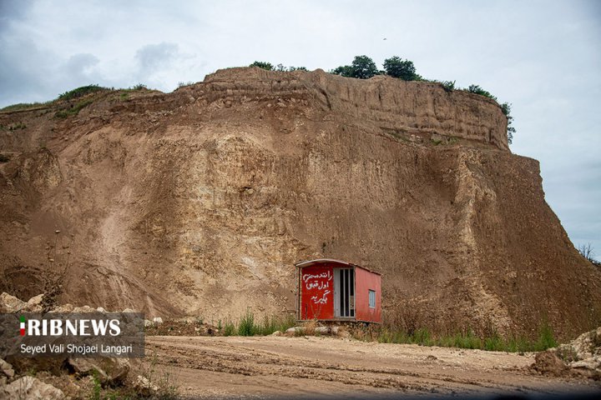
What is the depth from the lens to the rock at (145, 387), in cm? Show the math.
Edges: (134, 378), (156, 396)
Physical size across the view ≈ 37.5 cm
Size in the image = √((156 - 134)² + (396 - 378)²) = 28 px
Focal length ≈ 640 px
Depth = focal length · physical size / size in the image = 640 · 37.5 / 28 = 857.1 cm
